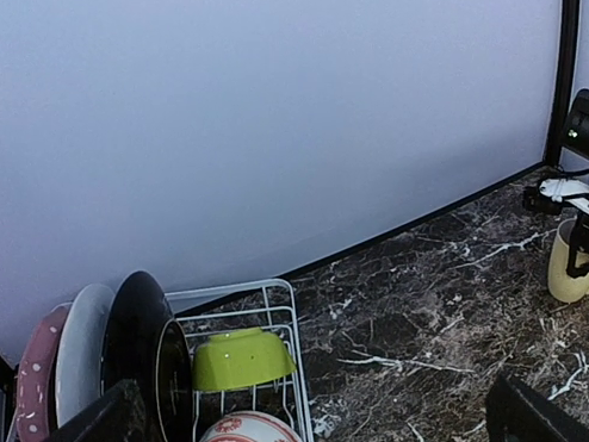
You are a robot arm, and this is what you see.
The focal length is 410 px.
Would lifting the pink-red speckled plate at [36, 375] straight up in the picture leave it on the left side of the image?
yes

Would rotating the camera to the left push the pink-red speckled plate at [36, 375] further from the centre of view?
no

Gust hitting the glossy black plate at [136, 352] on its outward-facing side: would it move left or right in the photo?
right

